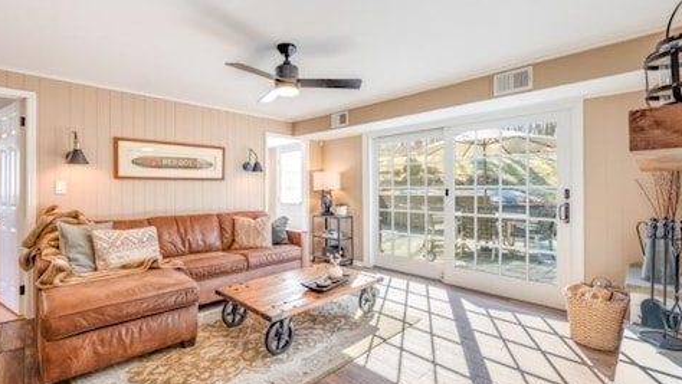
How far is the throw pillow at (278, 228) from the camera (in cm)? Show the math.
Edges: (280, 216), (279, 244)
Physical size ≈ 37.4 cm
Size in pixels = √((280 - 279)² + (244 - 216)²) = 28 px
Focal length ≈ 340 px
Depth = focal length × physical size / size in pixels = 340 × 37.4 / 28 = 454.1 cm
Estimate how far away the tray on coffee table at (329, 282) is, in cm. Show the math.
Edges: (306, 289), (349, 275)
Physical size ≈ 37.6 cm
Size in pixels = √((349 - 306)² + (289 - 275)²) = 45 px
Depth = focal length × physical size / size in pixels = 340 × 37.6 / 45 = 284.1 cm
